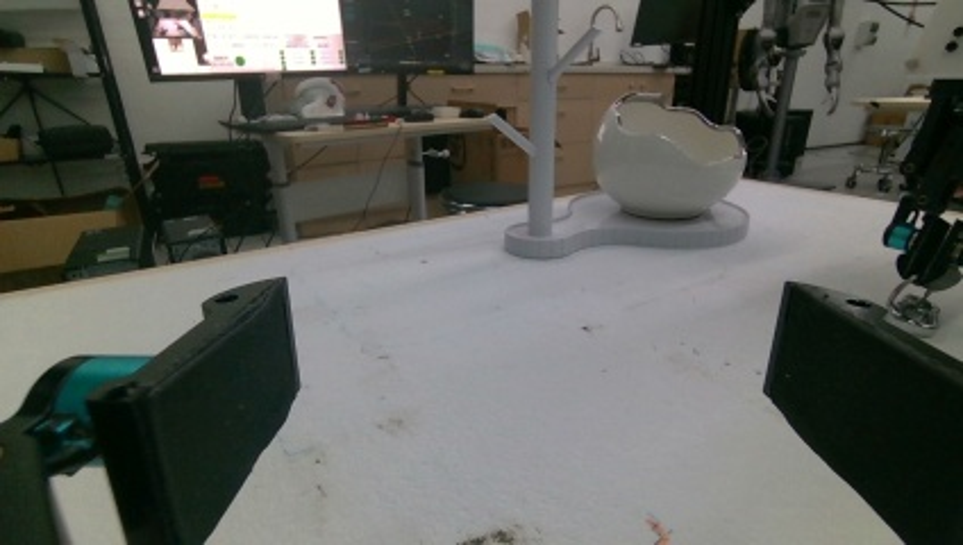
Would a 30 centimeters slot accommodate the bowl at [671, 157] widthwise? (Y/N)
Y

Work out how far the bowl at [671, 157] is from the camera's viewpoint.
About 40.5 centimeters.

